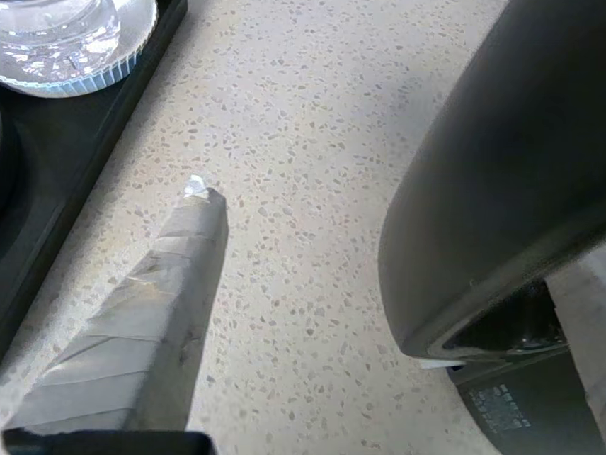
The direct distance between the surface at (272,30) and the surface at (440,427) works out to 9.3 inches.
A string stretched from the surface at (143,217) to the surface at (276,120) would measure 3.4 inches.
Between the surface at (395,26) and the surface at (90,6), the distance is 6.8 inches.
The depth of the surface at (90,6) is 9.0 inches.
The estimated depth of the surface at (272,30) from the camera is 11.0 inches.
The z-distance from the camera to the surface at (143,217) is 8.7 inches.
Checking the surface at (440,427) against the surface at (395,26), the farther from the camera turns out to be the surface at (395,26).
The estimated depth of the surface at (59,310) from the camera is 7.9 inches.
